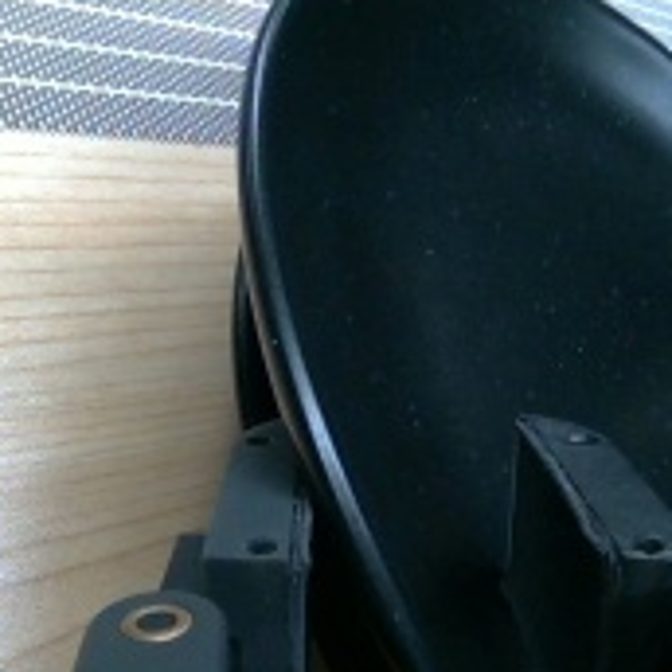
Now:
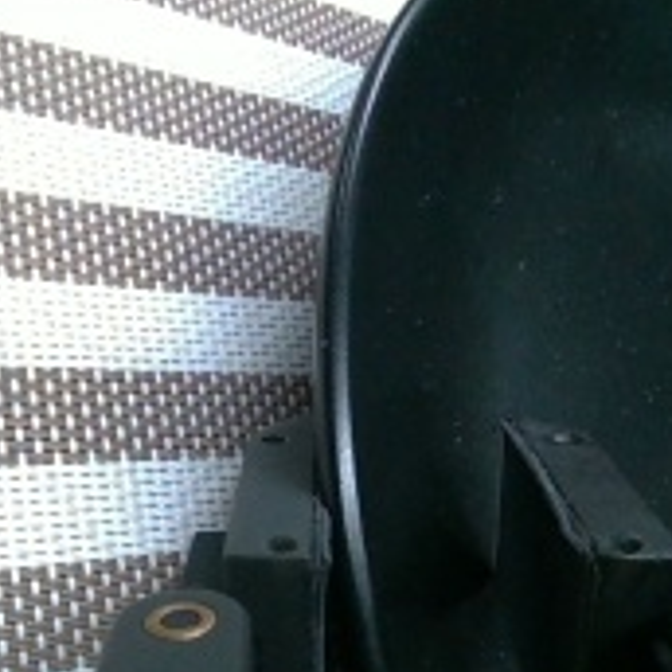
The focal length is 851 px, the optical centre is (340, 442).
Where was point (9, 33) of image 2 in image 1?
out of view
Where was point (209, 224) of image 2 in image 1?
out of view
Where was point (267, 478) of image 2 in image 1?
on the gripper
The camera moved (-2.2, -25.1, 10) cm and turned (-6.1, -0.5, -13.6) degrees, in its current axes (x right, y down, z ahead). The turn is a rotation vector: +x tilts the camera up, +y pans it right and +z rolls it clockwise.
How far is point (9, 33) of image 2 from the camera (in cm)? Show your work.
Match in image 1: out of view, so can't triangulate
Depth: about 10.9 cm
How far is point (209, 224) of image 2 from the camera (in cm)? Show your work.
Match in image 1: out of view, so can't triangulate
Depth: about 12.0 cm
